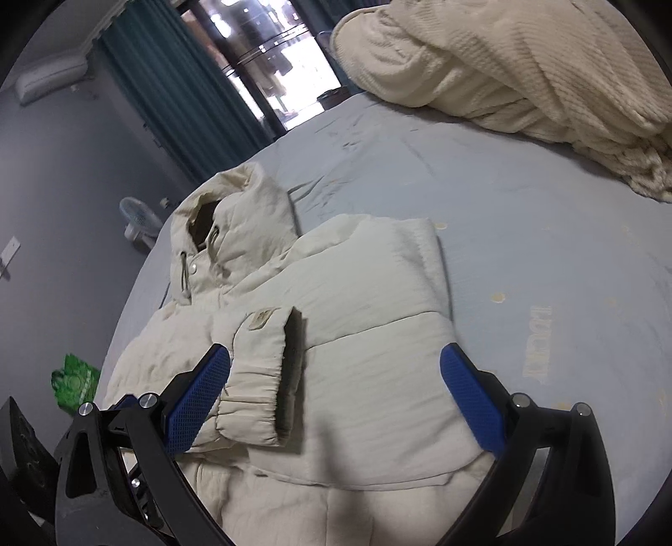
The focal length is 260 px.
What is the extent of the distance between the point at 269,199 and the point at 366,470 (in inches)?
13.95

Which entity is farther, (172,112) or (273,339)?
(172,112)

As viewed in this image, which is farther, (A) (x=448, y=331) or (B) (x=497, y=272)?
(B) (x=497, y=272)

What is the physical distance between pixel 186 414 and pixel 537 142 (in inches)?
22.00

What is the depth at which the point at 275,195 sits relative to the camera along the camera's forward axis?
38.7 centimetres

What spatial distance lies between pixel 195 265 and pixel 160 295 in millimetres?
274

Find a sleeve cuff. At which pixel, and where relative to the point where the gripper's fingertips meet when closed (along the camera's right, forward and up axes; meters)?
[269, 378], offset (-0.044, 0.024, -0.030)

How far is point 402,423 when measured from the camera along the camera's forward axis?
126 millimetres

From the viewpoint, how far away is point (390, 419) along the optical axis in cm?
13.0

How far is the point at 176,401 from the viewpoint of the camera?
6.7cm

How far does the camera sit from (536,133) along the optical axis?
29.9 cm

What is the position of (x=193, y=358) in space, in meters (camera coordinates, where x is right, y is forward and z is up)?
(-0.139, 0.215, -0.080)

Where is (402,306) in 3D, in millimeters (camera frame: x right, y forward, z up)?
(45, 172, -22)

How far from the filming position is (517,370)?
6.08 inches

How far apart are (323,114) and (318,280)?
84.8 cm

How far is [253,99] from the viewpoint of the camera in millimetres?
1916

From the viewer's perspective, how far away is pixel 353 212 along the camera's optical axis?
374 millimetres

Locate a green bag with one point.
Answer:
[76, 378]

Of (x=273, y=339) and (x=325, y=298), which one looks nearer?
(x=273, y=339)
